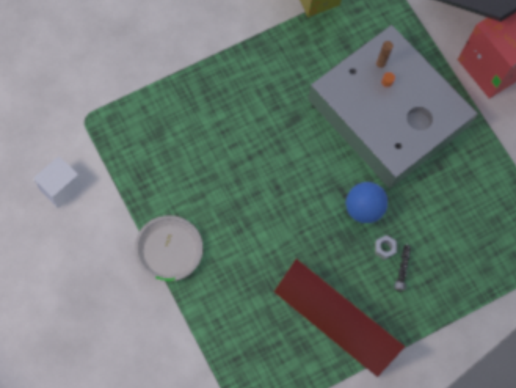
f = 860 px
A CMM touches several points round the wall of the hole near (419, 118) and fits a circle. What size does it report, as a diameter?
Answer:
26 mm
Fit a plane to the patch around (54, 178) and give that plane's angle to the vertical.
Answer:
90°
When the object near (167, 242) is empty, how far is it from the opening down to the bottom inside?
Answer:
9 mm
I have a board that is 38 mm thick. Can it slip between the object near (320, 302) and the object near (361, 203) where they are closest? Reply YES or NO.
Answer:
YES
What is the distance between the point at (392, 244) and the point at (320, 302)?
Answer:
96 mm
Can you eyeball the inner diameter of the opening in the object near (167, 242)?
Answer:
60 mm
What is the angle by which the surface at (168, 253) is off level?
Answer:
0°
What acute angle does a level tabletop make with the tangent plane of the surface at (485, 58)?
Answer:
90°
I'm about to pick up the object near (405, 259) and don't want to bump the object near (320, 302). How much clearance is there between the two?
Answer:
47 mm
